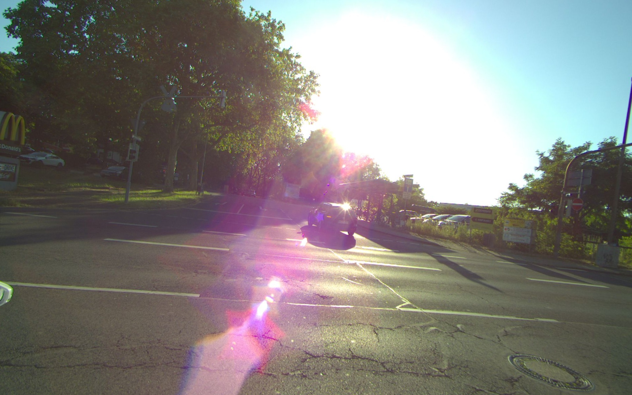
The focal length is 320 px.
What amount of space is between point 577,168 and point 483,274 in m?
14.9

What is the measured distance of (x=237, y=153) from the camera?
51223mm

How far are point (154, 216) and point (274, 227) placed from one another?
5.41 metres

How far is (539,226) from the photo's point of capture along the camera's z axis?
1959 cm

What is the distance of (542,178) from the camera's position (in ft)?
73.9

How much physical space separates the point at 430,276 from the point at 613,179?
1690 cm

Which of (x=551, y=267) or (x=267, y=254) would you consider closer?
(x=267, y=254)

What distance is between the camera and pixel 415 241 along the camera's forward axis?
17.7 metres

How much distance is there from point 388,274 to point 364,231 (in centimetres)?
1224

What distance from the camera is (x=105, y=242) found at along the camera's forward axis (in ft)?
24.5

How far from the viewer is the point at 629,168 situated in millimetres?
18266

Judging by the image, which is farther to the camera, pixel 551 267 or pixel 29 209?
pixel 551 267

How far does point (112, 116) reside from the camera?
28.2 meters

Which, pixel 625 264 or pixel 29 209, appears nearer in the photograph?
pixel 29 209

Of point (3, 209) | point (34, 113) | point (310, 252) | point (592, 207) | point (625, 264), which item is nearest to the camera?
point (310, 252)

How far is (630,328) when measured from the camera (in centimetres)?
580

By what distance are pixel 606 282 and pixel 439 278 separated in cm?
825

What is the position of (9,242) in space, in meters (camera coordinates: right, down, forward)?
(-6.10, 0.68, 6.44)

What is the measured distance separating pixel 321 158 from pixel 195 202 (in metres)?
33.6

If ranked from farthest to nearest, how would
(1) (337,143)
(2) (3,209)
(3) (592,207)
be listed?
(1) (337,143)
(3) (592,207)
(2) (3,209)

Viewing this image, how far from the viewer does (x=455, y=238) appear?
2028 cm

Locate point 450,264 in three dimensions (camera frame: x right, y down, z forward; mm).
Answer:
(4562, 1917, 11156)

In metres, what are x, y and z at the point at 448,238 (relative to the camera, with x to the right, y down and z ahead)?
(8.17, 1.94, 20.25)
